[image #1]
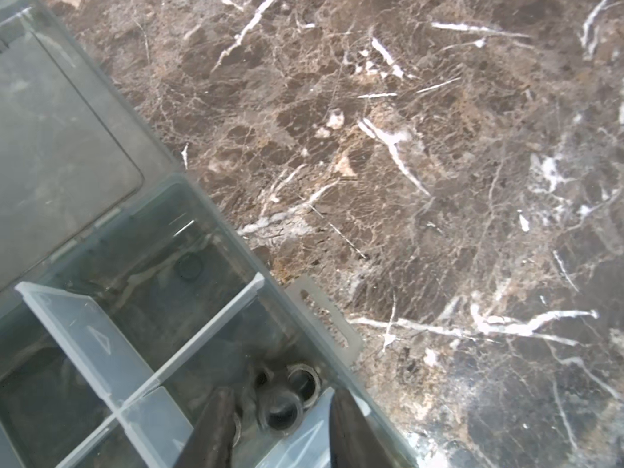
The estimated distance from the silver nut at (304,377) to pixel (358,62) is 8.5 inches.
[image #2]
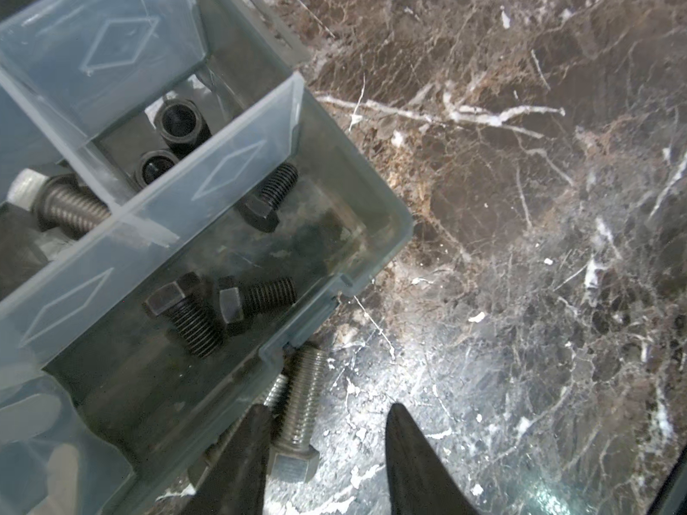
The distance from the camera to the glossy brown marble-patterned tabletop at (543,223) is 7.2 inches.
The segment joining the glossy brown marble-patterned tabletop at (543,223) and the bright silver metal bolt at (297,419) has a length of 6.9 inches.
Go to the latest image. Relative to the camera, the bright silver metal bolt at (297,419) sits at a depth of 5.0 inches.
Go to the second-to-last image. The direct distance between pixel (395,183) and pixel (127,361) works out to 7.5 inches.
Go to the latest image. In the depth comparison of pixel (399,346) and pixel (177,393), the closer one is pixel (177,393).
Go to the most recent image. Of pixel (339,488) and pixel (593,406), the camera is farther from pixel (593,406).
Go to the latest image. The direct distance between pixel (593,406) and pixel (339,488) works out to 6.0 inches.
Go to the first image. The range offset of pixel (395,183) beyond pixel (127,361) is 3.1 inches.
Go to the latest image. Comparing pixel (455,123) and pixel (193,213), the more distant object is pixel (455,123).
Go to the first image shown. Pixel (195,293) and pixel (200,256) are 0.8 inches apart.
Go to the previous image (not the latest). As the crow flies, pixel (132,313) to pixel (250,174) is 4.3 inches.
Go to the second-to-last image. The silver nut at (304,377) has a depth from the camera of 6.5 inches.
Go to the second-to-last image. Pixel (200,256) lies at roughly 7.1 inches from the camera.
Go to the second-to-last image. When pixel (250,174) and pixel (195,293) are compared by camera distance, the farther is pixel (250,174).
